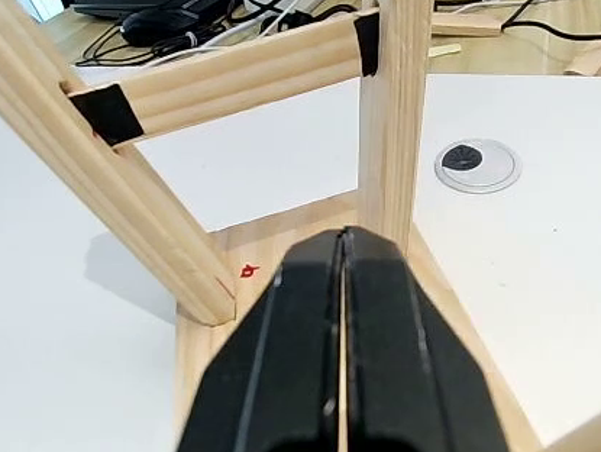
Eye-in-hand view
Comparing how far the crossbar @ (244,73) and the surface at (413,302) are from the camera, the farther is the crossbar @ (244,73).
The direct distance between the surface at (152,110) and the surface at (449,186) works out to 17.1 centimeters.
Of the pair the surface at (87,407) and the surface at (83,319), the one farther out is the surface at (83,319).
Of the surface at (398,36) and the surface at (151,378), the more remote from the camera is the surface at (151,378).
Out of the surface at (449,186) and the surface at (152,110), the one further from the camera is the surface at (449,186).
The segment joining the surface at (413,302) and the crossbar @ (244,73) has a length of 12.4 centimeters.
